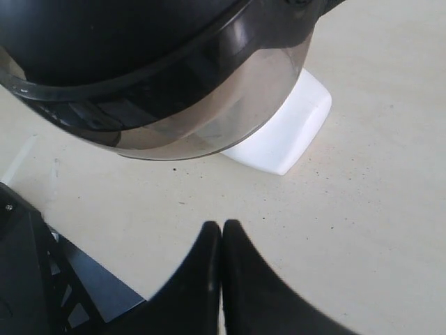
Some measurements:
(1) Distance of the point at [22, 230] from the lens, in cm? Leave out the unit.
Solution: 52.1
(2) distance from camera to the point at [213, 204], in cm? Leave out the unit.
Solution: 45.8
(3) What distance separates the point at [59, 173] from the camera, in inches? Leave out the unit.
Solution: 22.4
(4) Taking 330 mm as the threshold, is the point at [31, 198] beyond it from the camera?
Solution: yes
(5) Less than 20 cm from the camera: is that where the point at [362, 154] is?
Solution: no
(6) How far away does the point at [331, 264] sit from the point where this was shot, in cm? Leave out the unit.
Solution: 38.4
